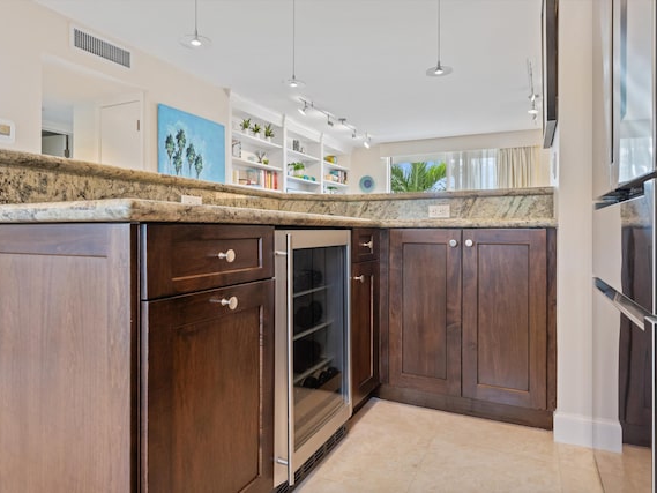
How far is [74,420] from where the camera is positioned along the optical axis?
898 mm

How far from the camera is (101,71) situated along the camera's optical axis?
373cm

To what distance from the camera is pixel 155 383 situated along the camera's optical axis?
2.80 ft

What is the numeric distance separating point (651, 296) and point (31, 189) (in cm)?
145

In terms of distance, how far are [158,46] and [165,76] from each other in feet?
1.24

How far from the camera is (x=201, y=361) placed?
3.22 feet

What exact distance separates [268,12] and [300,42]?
23.7 inches

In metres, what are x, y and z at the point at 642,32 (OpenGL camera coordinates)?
(0.60, 0.41, -0.84)

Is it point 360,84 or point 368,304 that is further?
point 360,84

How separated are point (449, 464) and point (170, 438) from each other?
1143 mm

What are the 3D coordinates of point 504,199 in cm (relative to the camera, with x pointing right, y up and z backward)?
(90, 24, -223)

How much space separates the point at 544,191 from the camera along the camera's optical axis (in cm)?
215

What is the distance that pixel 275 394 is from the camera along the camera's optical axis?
1.27 metres

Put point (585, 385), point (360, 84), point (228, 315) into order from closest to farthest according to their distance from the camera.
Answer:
point (228, 315) → point (585, 385) → point (360, 84)

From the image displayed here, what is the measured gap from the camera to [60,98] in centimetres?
462

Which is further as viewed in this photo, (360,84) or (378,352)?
(360,84)

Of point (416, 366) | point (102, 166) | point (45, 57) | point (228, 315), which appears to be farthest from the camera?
point (45, 57)

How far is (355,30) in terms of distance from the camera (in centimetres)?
370

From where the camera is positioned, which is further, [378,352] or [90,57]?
[90,57]

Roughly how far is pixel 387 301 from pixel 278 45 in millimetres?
2915

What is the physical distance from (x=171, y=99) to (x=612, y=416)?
175 inches

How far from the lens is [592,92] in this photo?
5.66ft

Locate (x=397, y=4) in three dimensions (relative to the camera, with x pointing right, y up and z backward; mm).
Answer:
(517, 1809, -3249)
